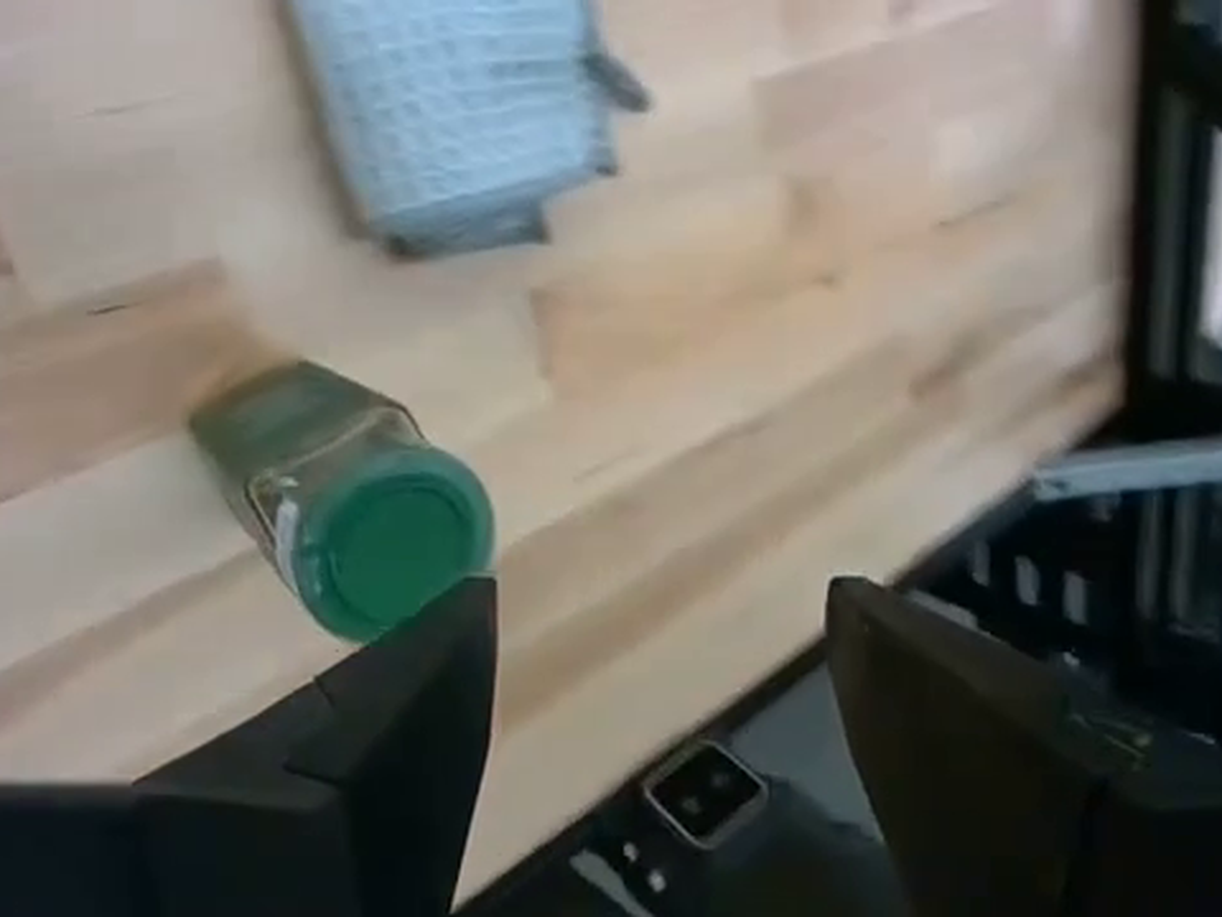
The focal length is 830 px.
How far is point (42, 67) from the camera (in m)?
0.205
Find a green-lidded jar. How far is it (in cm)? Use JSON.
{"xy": [365, 510], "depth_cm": 16.9}
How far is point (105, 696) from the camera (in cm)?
25.1
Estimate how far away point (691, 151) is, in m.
0.327
